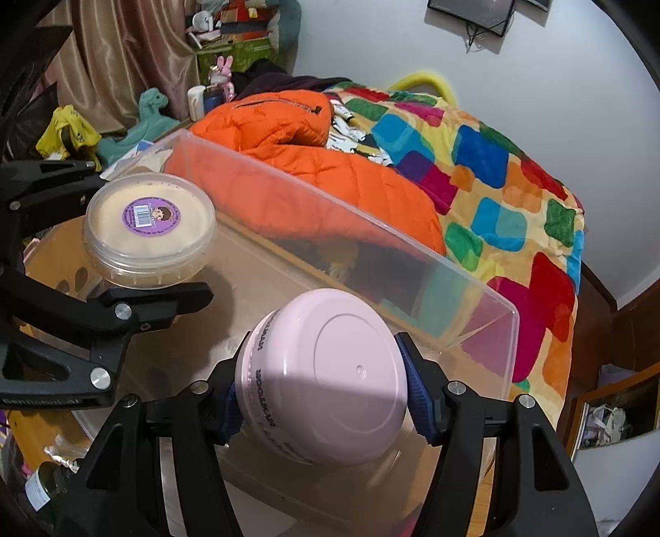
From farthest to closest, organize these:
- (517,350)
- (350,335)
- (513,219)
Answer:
(513,219)
(517,350)
(350,335)

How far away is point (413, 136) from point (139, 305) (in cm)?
60.6

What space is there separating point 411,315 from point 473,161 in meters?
0.524

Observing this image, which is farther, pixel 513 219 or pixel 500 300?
pixel 513 219

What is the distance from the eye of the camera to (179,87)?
1140 mm

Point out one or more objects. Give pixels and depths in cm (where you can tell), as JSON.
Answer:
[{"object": "wall monitor", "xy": [475, 13]}, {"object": "pink case", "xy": [326, 379], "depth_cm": 7.3}]

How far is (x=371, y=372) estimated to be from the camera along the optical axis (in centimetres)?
8.4

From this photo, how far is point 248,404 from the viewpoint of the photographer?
7.0 cm

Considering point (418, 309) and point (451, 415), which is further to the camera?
point (418, 309)

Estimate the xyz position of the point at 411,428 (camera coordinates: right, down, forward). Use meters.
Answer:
(0.056, 0.100, 0.137)

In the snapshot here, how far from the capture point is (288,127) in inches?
10.10

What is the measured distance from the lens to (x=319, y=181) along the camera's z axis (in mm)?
251

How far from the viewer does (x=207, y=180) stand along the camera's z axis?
0.556 ft

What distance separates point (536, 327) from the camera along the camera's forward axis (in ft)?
1.010

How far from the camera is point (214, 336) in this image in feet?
0.493

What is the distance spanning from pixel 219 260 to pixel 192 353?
0.072 meters

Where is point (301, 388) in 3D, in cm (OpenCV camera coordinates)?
(-0.7, 3.2, 6.6)

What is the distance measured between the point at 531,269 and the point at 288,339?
0.484 metres
